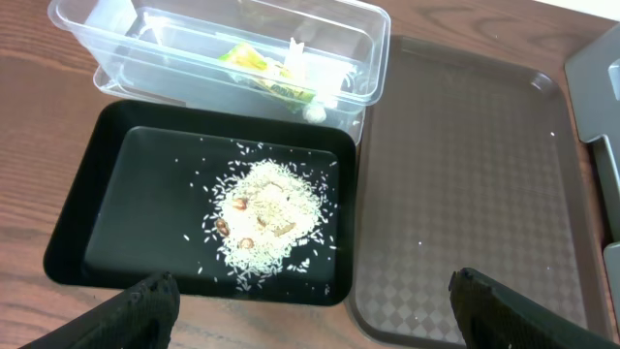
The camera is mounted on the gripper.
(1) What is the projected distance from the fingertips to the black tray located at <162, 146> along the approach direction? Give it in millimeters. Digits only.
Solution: 263
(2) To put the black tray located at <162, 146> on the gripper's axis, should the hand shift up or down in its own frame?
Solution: down
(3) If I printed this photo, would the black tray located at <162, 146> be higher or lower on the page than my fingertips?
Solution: higher
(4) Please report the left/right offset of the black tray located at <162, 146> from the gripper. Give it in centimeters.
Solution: 17.1 to the left
